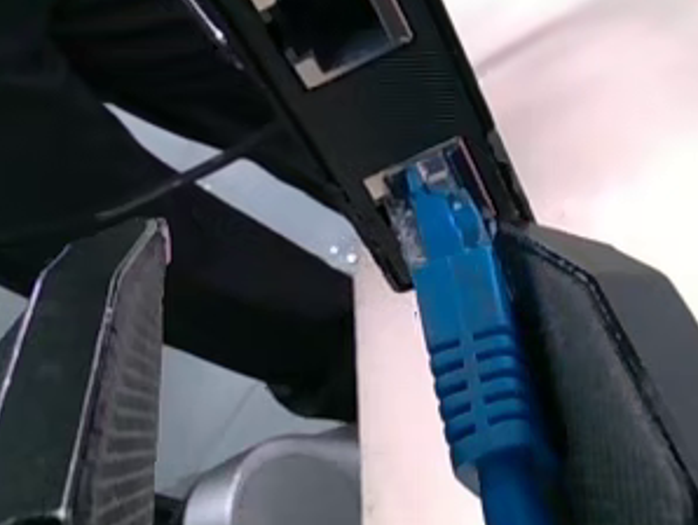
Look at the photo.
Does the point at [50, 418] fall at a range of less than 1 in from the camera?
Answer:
no
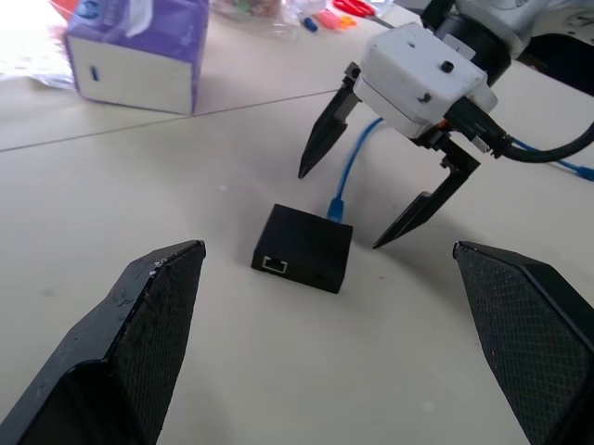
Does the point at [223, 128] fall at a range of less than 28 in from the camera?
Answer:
yes
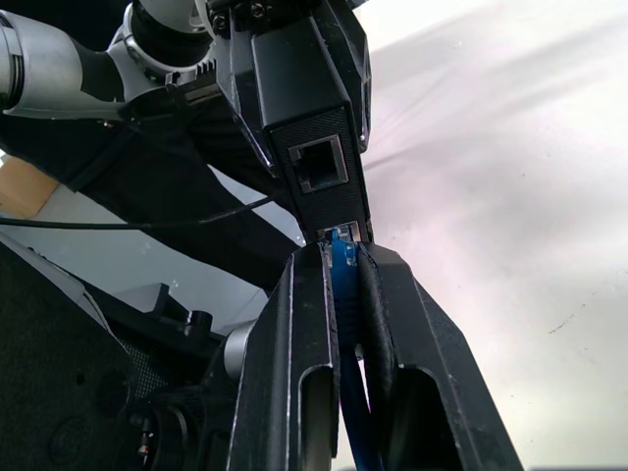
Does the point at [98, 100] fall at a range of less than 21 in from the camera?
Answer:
yes
